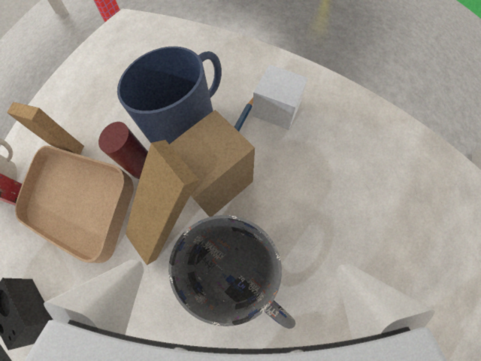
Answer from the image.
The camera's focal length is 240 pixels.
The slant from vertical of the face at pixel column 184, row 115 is 0 deg.
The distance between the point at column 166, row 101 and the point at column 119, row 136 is 11 cm.
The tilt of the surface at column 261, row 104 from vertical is 0 deg.
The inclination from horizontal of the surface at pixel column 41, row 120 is 90 deg.
